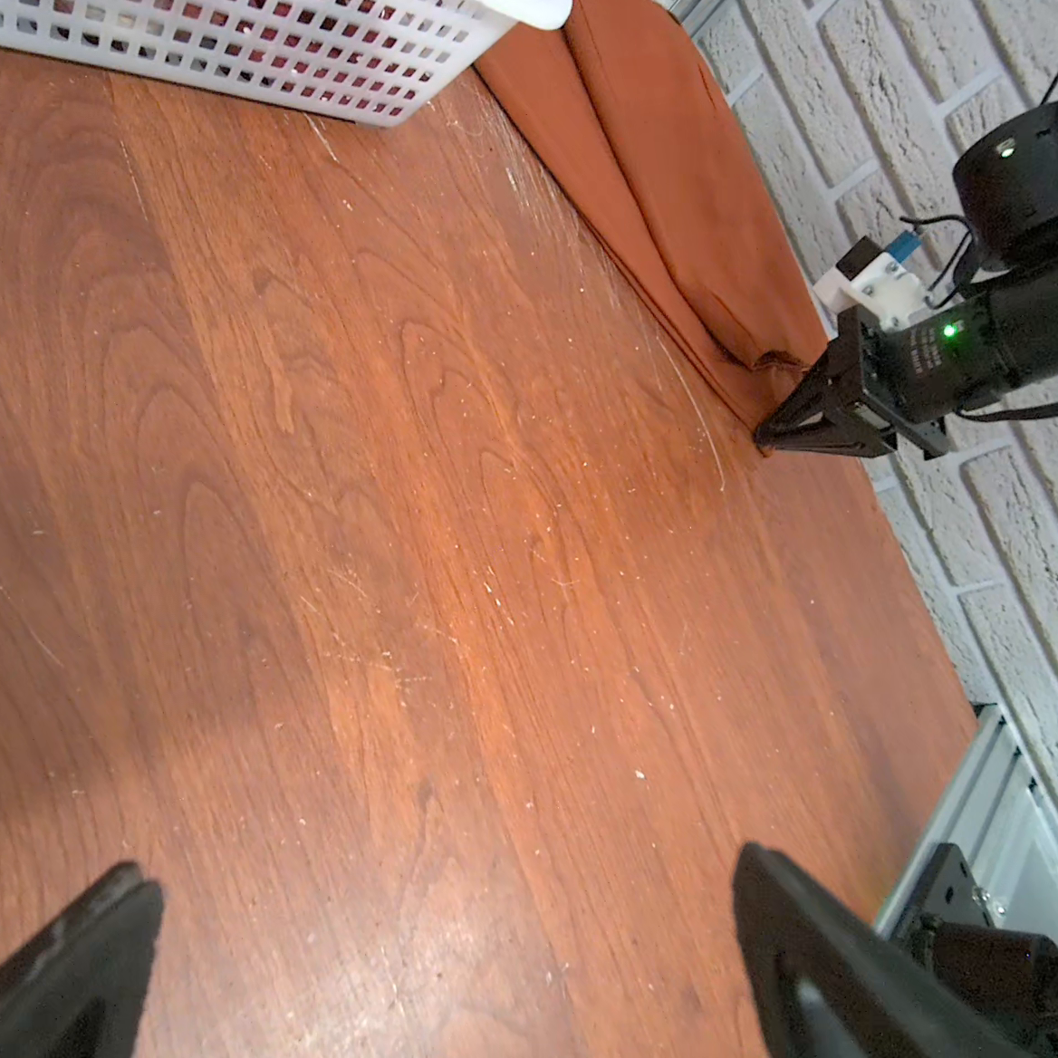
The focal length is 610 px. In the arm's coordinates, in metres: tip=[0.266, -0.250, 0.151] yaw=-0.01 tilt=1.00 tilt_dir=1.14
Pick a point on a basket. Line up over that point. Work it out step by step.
Basket: pixel (349, 44)
Going straight down, the gripper lands at: (233, 839)
Gap right in the picture ~ -0.006 m, after correcting for the viewing angle (in raw pixels, the point is right of the landing spot)
Gap up in the picture ~ 0.297 m
Picture right, in the arm's axes = (cos(yaw), sin(yaw)) = (cos(-0.01), sin(-0.01)) = (1.000, -0.010)
Picture up, in the arm's axes = (-sin(yaw), cos(yaw)) = (0.010, 1.000)
Move = gap right * picture right + gap up * picture up = -0.006 * (1.000, -0.010) + 0.297 * (0.010, 1.000) = (-0.003, 0.297) m
New position = tip + move = (0.266, -0.250) + (-0.003, 0.297) = (0.263, 0.047) m
Length of the move = sqrt((-0.003)**2 + 0.297**2) = 0.297 m
Lined up before the move (within 0.02 m)? 0.297 >= 0.02, so no
